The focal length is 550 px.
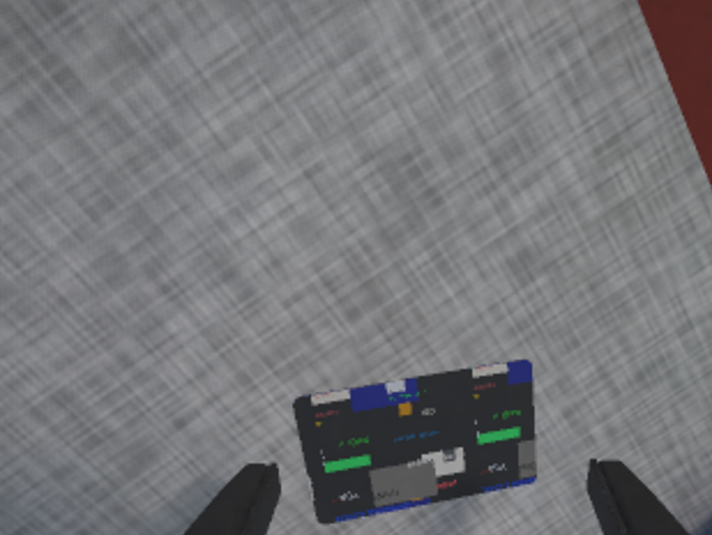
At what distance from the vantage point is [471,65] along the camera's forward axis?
166mm

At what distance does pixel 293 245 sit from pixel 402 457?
0.284ft

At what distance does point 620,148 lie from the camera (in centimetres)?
17.2

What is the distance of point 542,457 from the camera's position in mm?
199

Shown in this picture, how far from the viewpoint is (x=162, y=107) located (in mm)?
166

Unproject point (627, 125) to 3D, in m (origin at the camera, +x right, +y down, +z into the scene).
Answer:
(0.088, -0.046, 0.171)

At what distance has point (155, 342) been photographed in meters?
0.18

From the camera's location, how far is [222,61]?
0.16m

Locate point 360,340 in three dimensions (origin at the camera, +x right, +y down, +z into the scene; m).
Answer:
(0.002, 0.025, 0.185)

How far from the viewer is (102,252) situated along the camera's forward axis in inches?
6.89

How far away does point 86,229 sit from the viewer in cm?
17.3
